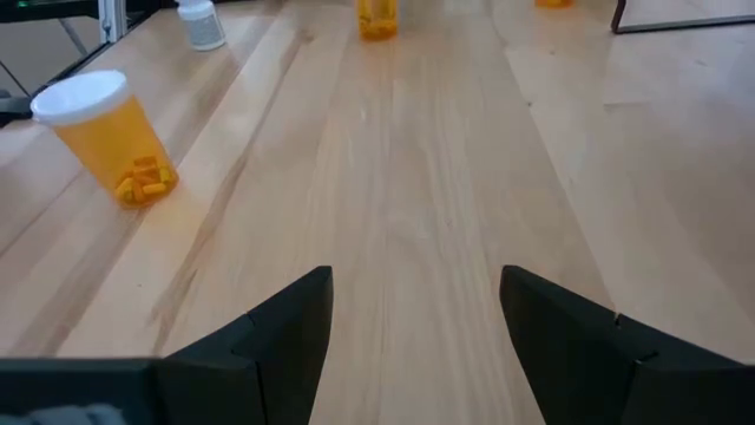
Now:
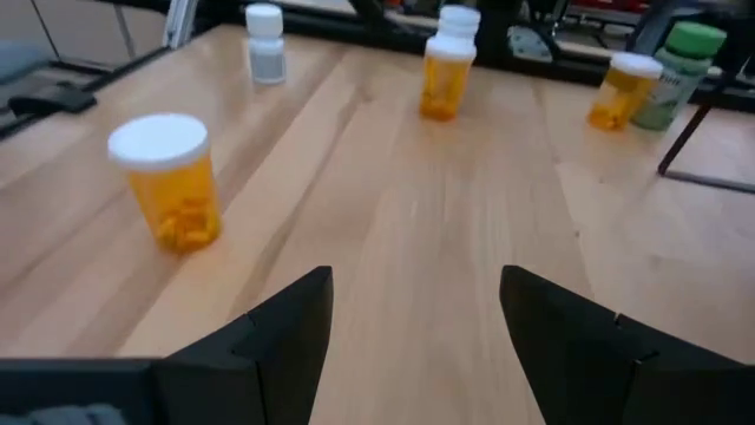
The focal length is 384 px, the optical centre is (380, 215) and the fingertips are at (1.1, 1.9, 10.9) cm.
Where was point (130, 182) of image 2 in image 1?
[61, 138]
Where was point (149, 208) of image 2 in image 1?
[94, 166]
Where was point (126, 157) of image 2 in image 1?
[49, 115]
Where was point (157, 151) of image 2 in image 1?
[77, 103]
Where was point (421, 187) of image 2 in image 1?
[368, 102]
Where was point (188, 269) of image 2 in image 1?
[150, 218]
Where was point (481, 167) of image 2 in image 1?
[427, 73]
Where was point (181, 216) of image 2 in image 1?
[135, 175]
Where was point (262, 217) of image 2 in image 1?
[215, 163]
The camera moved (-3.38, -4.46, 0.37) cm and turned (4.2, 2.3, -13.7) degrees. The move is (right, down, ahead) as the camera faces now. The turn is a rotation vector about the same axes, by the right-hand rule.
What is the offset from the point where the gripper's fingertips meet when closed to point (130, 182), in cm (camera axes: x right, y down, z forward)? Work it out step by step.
Match in image 1: (61, 138)
Lens distortion: small
Without the rotation = (61, 138) rotated by (-4.2, -2.3, 13.7) degrees = (66, 89)
Disparity in y = 89 - 182 = -93 px
Pixels from centre = 89 - 215 = -126 px
Depth = (focal length * move down - pixels from centre * move ahead) / disparity = (384 * (-4.46) - (-126) * 0.37) / (-93) = (-1712.64 - (-46.62)) / (-93) = -1666.02 / (-93) = 17.9 cm
Right of the camera = (x - centre x) * depth / focal length = (130 - 380) * 17.9 / 384 = -11.7 cm
Down from the camera = (y - centre y) * depth / focal length = (182 - 215) * 17.9 / 384 = -1.5 cm
From the fingertips = (right, down, depth) - fingertips = (-11.7, -1.5, 17.9) - (1.1, 1.9, 10.9) = (-12.8, -3.4, 7.0) cm
Would the fingertips close on that exact spot? no
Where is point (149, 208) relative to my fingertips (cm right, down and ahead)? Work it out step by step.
Match in image 1: (94, 166)
Lens distortion: small
Without the rotation = (94, 166) rotated by (-4.2, -2.3, 13.7) degrees = (90, 124)
Disparity in y = 124 - 208 = -84 px
Pixels from centre = 124 - 215 = -91 px
Depth = (focal length * move down - pixels from centre * move ahead) / disparity = (384 * (-4.46) - (-91) * 0.37) / (-84) = (-1712.64 - (-33.67)) / (-84) = -1678.97 / (-84) = 20.0 cm
Right of the camera: about -12.2 cm
Down from the camera: about -0.4 cm
From the fingertips = (right, down, depth) - fingertips = (-12.2, -0.4, 20.0) - (1.1, 1.9, 10.9) = (-13.3, -2.3, 9.1) cm
Would the fingertips close on that exact spot? no
